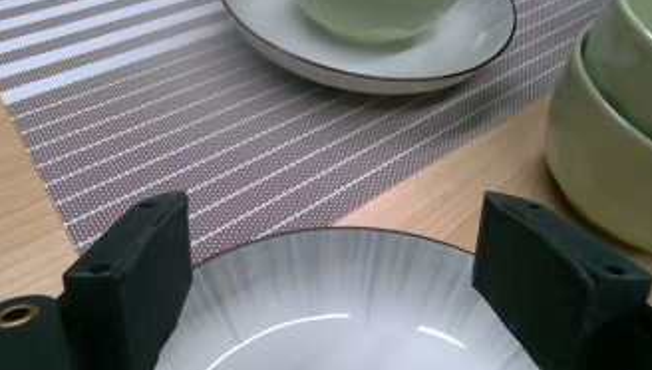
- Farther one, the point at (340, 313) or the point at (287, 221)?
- the point at (287, 221)
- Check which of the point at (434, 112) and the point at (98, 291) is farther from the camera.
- the point at (434, 112)
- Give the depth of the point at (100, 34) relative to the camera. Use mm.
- 257mm
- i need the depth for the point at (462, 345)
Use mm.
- 150mm
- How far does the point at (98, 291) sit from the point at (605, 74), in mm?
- 186mm
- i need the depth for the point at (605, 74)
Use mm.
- 171mm
